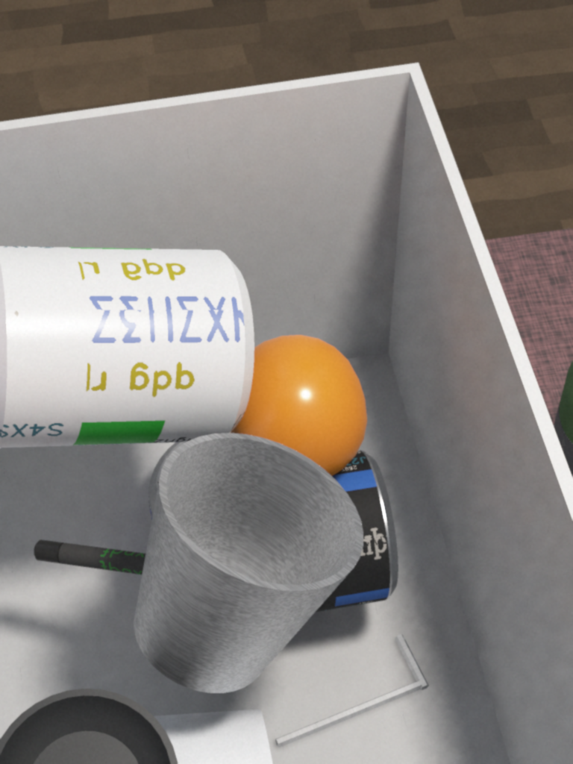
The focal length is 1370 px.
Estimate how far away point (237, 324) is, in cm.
57.2
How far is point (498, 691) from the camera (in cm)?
66.6
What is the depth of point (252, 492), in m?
0.580
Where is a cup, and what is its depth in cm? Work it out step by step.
Position in the image: (252, 534)
Endpoints: (141, 648), (308, 458)
Size in the image = √((308 - 141)² + (648 - 458)²) = 253 px
True size ≈ 10.4 cm
Depth = focal length × true size / size in the image = 1370 × 10.4 / 253 = 56.3 cm
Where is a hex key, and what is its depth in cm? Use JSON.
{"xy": [365, 705], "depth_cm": 68.1}
